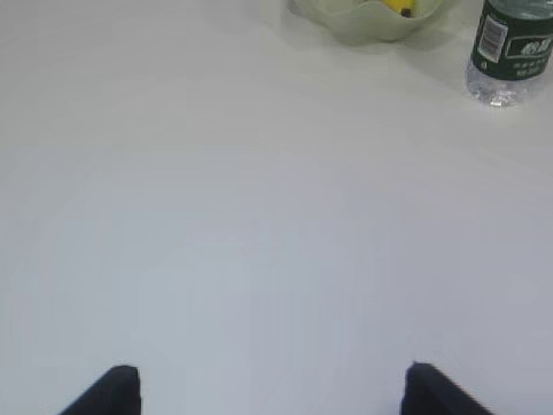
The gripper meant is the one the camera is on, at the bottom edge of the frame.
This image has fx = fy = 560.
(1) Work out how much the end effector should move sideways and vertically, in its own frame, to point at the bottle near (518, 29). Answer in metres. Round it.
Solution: Move 0.18 metres right and 0.08 metres up.
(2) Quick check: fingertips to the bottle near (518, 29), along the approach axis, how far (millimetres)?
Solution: It's 348 millimetres.
